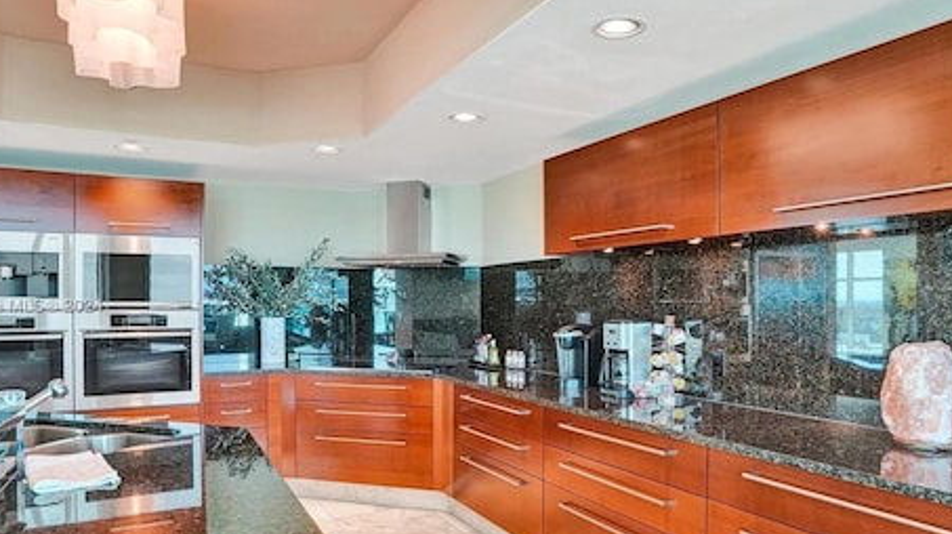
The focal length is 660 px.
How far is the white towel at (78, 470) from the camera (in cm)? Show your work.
Edges: (24, 475), (116, 470)
Real size ≈ 20.8 cm
Size in the image = sqrt((116 - 24)^2 + (475 - 470)^2) = 92 px
Depth = focal length * real size / size in the image = 660 * 20.8 / 92 = 149.2 cm
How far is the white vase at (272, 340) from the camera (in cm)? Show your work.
Edges: (272, 317), (273, 370)
Real size ≈ 33.6 cm
Size in the image = sqrt((273 - 272)^2 + (370 - 317)^2) = 53 px
Depth = focal length * real size / size in the image = 660 * 33.6 / 53 = 418.4 cm
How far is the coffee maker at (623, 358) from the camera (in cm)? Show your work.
Edges: (625, 320), (625, 396)
Real size ≈ 34.2 cm
Size in the image = 396 - 320 = 76 px
Depth = focal length * real size / size in the image = 660 * 34.2 / 76 = 297.0 cm
